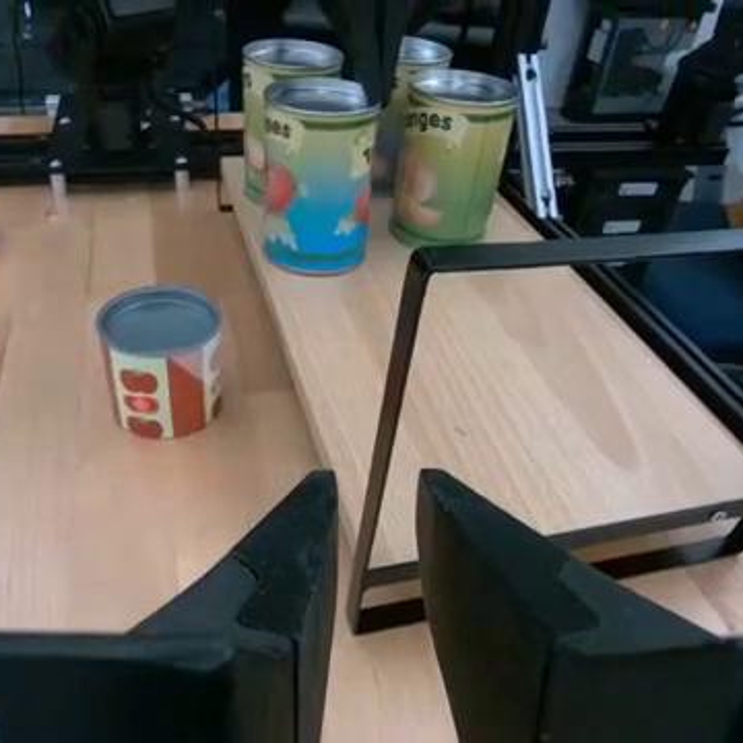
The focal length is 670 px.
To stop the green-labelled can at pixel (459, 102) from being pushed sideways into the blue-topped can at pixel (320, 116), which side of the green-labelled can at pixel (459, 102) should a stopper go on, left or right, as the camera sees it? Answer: Left.
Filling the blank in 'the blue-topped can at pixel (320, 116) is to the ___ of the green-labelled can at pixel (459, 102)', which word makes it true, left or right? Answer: Left.
